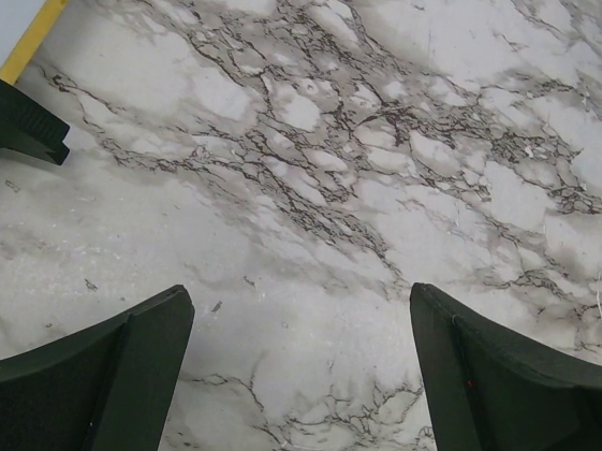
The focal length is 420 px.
[request] how far away is point (215, 299) from the camera in this shot
In inches, please. Tell me briefly.
[reply] Roughly 7.9 inches.
[request] Tell me how far into the scene point (112, 57) sits, measured from the camera. In inches, please. Tell me briefly.
[reply] Maybe 8.4 inches.
[request] Say how far point (452, 448) is from point (323, 337). In inches, please. Tell me briefly.
[reply] Estimated: 4.5 inches.
